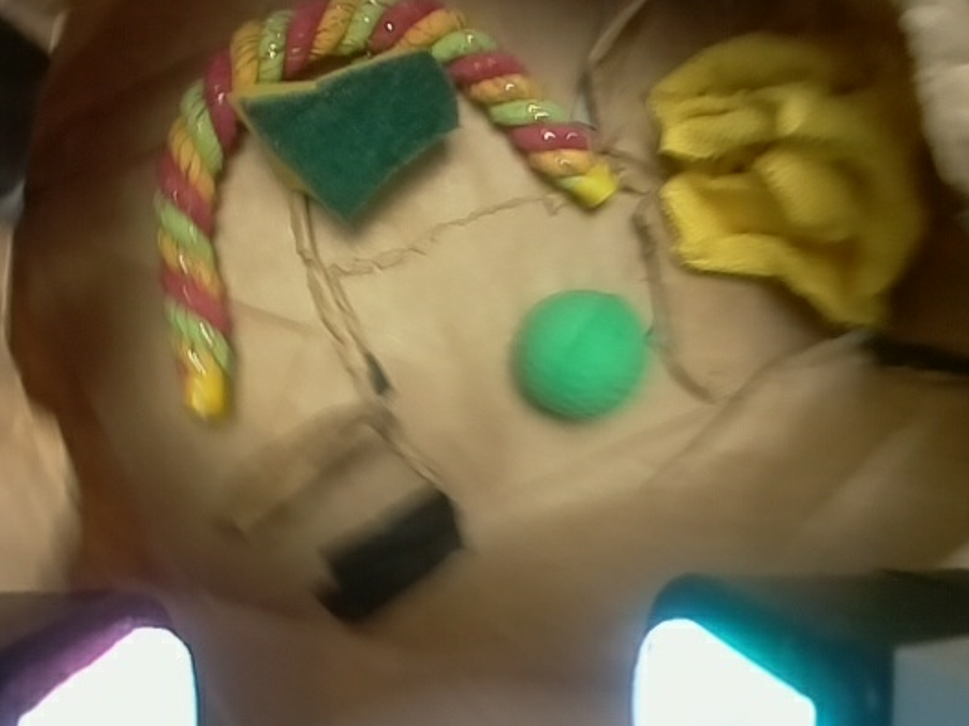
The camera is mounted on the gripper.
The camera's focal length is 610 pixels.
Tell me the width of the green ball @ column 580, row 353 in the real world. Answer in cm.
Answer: 4.1 cm.
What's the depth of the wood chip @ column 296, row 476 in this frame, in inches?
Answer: 7.3 in.
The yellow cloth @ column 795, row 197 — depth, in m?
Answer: 0.167 m.
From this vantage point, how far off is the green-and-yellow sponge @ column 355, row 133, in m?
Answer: 0.170 m.
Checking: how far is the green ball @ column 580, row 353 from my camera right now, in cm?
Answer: 17.7 cm.
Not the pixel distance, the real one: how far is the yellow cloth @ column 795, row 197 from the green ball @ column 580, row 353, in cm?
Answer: 7.6 cm.
